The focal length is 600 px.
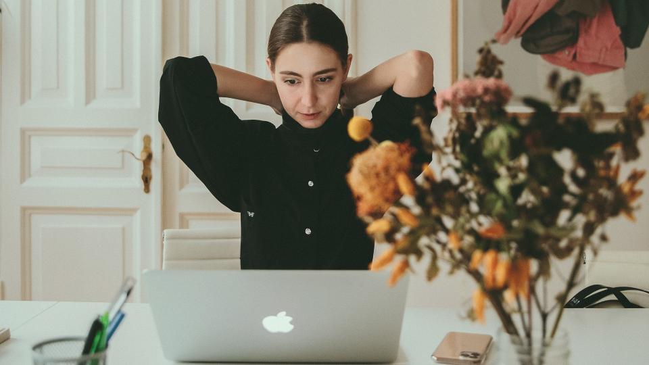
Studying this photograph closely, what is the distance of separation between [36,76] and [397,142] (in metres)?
1.87

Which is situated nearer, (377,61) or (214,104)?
(214,104)

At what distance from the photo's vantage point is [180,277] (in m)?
0.87

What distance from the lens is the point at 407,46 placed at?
2.57 meters

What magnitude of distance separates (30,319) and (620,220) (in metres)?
2.29

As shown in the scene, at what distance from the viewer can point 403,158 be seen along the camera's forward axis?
59 cm

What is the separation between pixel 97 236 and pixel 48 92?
67 cm

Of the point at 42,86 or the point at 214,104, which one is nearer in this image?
the point at 214,104

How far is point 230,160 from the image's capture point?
152 cm

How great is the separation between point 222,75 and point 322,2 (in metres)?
1.16

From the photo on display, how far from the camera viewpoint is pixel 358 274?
87cm

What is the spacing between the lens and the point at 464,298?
26.1 inches

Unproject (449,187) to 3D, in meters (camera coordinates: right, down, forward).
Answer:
(0.12, 0.01, 0.60)

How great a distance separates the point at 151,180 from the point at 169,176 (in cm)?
8

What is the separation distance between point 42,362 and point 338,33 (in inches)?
38.6

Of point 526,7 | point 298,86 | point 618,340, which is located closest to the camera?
point 618,340

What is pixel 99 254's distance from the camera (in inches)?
104

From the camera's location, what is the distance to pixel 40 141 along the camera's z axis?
2.64m

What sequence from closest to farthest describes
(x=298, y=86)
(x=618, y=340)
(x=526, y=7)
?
1. (x=618, y=340)
2. (x=298, y=86)
3. (x=526, y=7)

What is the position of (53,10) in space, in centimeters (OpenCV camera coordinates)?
(-118, -75, 261)

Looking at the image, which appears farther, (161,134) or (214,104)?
(161,134)

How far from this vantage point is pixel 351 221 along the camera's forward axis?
1520 millimetres

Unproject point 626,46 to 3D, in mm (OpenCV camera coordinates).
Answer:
(1273, -574, 2527)
